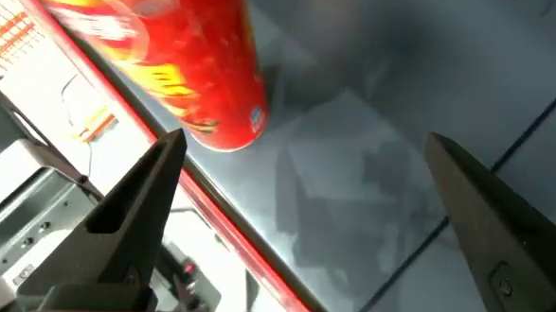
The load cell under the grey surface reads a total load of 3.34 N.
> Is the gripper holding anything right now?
No, nothing is between its fingers.
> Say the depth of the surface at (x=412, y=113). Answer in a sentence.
The depth is 10.6 inches.
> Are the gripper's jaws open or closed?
They are open.
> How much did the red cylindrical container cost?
I can't tell from the photo.
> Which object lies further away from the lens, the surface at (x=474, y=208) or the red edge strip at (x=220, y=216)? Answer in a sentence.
The more distant is the red edge strip at (x=220, y=216).
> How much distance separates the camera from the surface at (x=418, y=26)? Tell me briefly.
Looks like 11.4 inches.
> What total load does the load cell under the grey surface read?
The load cell reads a total load of 3.34 N.
